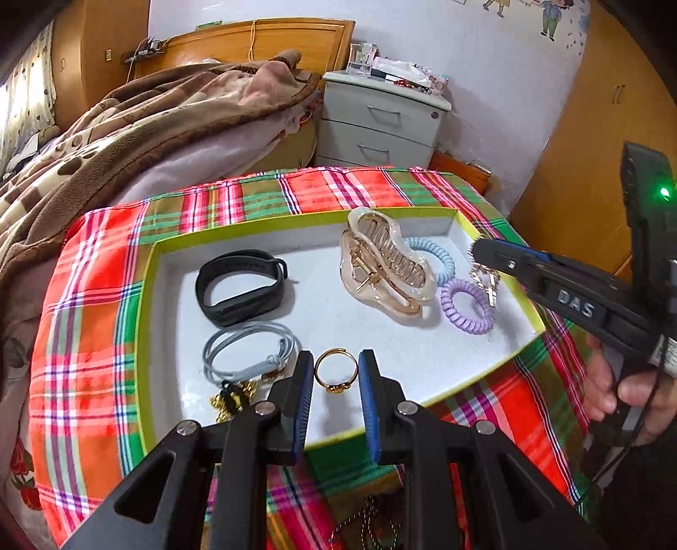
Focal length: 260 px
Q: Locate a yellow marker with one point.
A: no yellow marker visible
